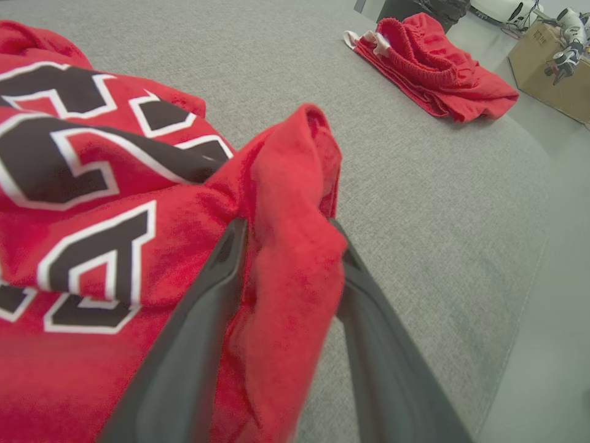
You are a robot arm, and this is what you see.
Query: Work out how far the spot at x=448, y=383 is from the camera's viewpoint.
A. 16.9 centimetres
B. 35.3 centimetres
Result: A
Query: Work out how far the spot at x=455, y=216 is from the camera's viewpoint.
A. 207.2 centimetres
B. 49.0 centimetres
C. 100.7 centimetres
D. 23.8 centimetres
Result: D
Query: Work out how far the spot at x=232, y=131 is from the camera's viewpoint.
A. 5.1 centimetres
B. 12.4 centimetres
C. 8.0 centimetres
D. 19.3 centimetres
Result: D
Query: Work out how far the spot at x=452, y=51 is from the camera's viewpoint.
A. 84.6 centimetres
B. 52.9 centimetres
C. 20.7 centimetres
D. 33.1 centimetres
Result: D
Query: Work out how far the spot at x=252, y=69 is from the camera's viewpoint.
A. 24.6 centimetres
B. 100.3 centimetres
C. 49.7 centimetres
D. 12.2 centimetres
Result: A
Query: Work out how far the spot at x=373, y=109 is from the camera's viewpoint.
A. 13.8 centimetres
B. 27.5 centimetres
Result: B
